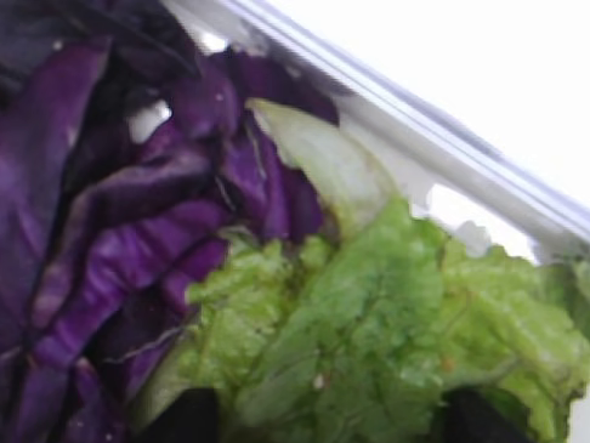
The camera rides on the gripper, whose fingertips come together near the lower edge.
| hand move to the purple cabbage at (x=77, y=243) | left by 5.3 cm; up by 3.5 cm; forward by 1.9 cm |
